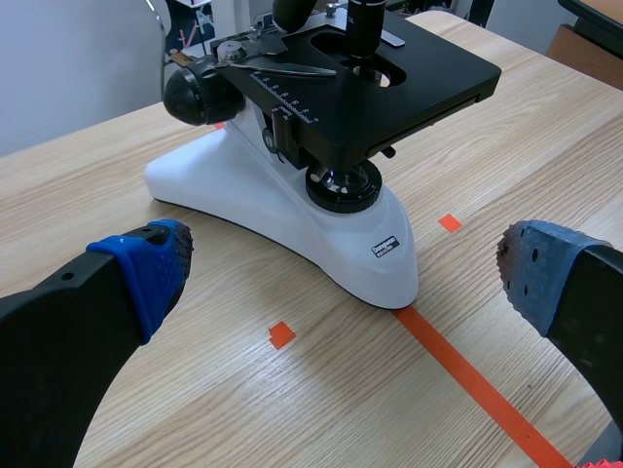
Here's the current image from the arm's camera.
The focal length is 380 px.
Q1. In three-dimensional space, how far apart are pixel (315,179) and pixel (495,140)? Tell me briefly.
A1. approx 12 inches

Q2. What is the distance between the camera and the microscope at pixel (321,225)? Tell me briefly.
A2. Around 13 inches.

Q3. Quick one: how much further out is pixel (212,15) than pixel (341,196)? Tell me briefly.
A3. By about 32 inches.

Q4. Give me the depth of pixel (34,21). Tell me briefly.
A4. Roughly 41 inches.

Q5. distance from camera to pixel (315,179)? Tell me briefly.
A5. 13 inches.

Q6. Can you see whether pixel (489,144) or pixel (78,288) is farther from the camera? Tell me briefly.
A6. Pixel (489,144), I'd say.

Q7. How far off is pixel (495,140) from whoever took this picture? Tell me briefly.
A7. Maybe 20 inches.

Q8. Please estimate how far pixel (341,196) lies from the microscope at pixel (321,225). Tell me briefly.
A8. Close to 1 inch.

